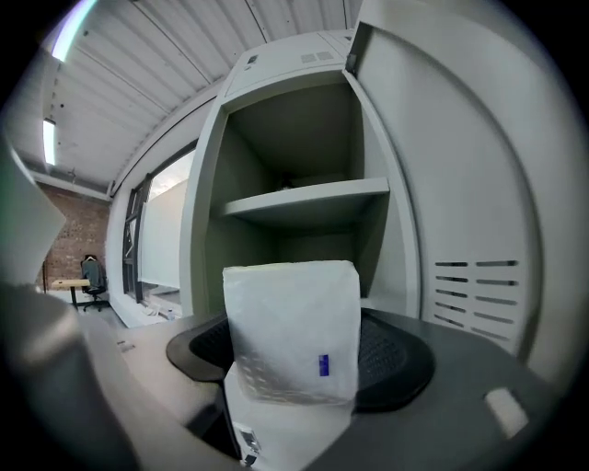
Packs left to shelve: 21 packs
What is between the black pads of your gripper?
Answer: A white wrapped pack
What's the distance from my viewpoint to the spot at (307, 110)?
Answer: 240 mm
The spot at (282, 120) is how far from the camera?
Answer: 263 mm
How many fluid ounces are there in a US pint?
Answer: There are 16 US fluid ounces in a US pint.
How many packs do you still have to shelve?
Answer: There are 21 packs left to shelve.
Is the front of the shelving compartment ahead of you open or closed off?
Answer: The front of the shelving compartment is open.
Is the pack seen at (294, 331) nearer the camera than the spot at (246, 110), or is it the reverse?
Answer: the pack seen at (294, 331)
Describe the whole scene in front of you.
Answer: A wide, round-edged view shows a pale cabinet with a shelf, and a white wrapped pack in front of it. To the left are a window, a brick wall and an office chair by a table. Strip lights hang under a ribbed pale ceiling.
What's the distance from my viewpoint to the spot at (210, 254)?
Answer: 187 mm
